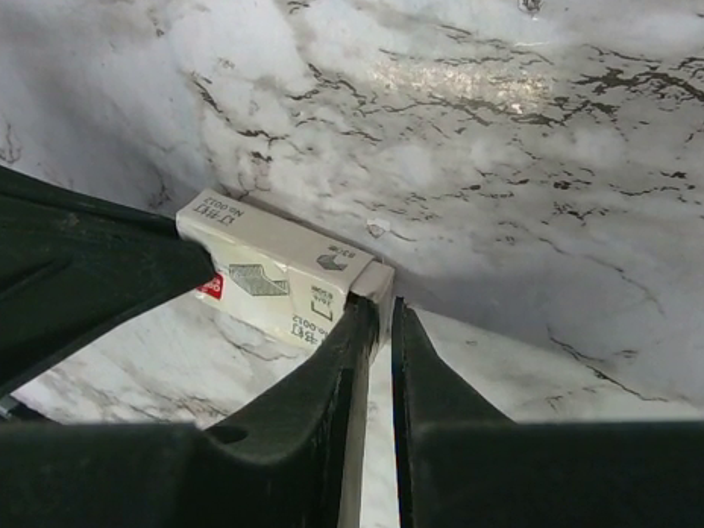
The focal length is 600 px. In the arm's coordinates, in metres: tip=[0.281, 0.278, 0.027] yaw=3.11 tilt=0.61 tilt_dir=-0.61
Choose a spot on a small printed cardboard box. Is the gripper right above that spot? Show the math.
Small printed cardboard box: pixel (286, 279)
Spot straight below the gripper: (396, 304)
Offset right in the picture ≈ -0.027 m
Offset up in the picture ≈ 0.005 m
Picture right, in the arm's axes = (cos(yaw), sin(yaw)) = (cos(3.11), sin(3.11)) = (-1.000, 0.032)
Picture up, in the arm's axes = (-sin(yaw), cos(yaw)) = (-0.032, -1.000)
Move = offset right · picture right + offset up · picture up = -0.027 · (-1.000, 0.032) + 0.005 · (-0.032, -1.000) = (0.027, -0.006) m
Target = tip + move = (0.281, 0.278) + (0.027, -0.006) = (0.308, 0.272) m
Distance to move = √(0.027² + (-0.006)²) = 0.028 m
Lined up (within 0.02 m)? 0.028 ≥ 0.02, so no
